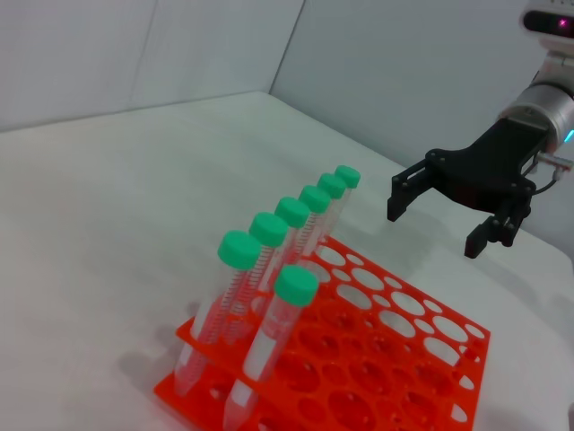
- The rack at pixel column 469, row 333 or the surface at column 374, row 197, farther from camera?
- the surface at column 374, row 197
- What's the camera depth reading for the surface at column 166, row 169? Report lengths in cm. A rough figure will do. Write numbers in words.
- fifty-eight centimetres
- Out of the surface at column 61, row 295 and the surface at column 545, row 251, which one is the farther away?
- the surface at column 545, row 251
